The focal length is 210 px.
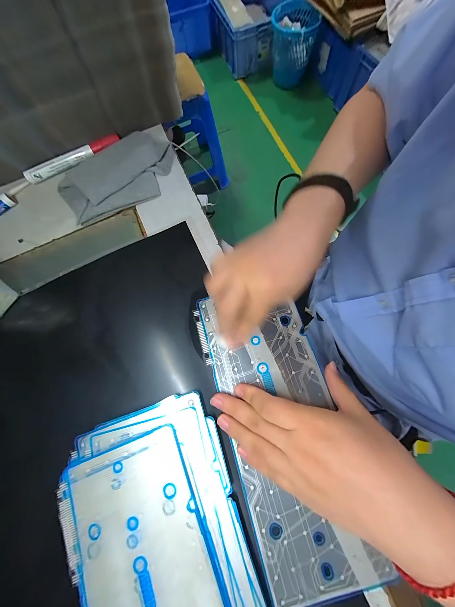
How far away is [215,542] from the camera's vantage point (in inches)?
7.12

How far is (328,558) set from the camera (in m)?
0.18

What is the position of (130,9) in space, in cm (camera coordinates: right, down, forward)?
(-9.4, -28.5, 20.6)

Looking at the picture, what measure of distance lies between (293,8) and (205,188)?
1465 millimetres

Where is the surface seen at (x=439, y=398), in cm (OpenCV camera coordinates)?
(20.3, 9.1, 20.3)

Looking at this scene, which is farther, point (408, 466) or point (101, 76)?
point (101, 76)

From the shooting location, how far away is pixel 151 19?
0.720 feet

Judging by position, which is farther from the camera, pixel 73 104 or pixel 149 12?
pixel 73 104

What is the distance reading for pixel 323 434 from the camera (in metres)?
0.16

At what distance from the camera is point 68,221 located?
0.29m

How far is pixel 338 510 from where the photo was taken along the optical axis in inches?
5.93

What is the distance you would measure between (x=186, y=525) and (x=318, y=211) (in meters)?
0.31

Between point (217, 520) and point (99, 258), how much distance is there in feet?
0.99

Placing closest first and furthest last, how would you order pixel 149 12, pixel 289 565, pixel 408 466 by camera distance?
pixel 408 466
pixel 289 565
pixel 149 12

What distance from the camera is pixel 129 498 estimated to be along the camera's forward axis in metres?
0.19

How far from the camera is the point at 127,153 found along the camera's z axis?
0.30 m

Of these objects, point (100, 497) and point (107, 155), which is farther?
point (107, 155)

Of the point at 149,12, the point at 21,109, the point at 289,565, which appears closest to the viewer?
the point at 289,565

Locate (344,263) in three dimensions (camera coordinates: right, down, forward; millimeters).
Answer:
(173, -60, 315)

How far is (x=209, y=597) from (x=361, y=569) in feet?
0.42

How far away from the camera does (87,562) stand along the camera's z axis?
0.600ft

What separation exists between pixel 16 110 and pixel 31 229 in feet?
0.43

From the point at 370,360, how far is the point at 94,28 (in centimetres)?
48.0
